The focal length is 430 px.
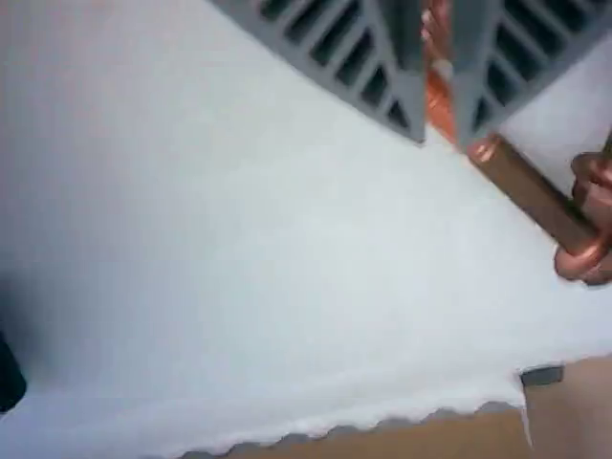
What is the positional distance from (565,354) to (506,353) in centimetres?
2.6

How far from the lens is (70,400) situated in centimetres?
19.0

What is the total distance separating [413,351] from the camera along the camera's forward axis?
19.0 centimetres

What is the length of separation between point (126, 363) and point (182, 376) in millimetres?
26

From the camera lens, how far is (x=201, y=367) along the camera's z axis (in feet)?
0.634

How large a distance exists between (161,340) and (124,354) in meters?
0.017

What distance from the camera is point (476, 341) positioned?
0.618 feet

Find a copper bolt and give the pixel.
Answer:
(530, 197)

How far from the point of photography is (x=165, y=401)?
0.188 metres

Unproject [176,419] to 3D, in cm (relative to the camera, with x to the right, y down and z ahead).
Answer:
(-5.5, 8.0, 18.4)

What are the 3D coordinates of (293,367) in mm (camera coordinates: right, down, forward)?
(-6, 62, 193)

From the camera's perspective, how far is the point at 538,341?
189 millimetres

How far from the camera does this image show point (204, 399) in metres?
0.188

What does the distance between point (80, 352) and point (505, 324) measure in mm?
189

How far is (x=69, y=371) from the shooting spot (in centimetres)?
19.5
